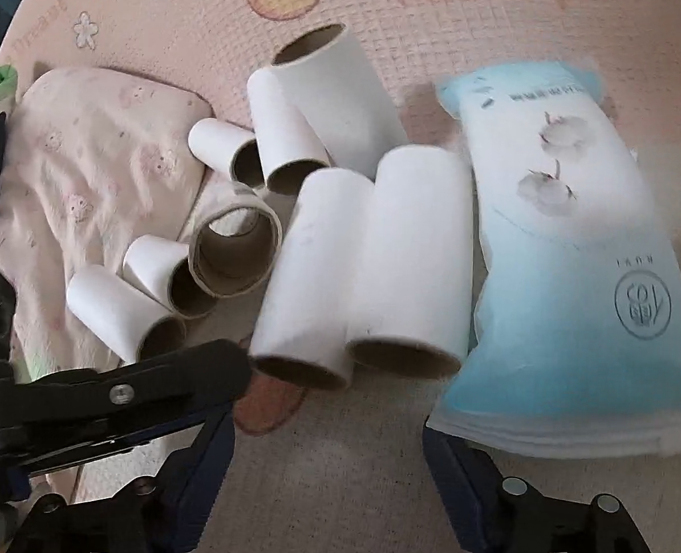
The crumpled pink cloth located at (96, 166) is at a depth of 10.0 in.
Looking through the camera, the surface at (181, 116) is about 10.7 in away.
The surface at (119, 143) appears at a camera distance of 10.4 in.
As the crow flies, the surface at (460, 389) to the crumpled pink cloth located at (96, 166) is 13.1 in.
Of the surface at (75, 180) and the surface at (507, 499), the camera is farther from the surface at (75, 180).
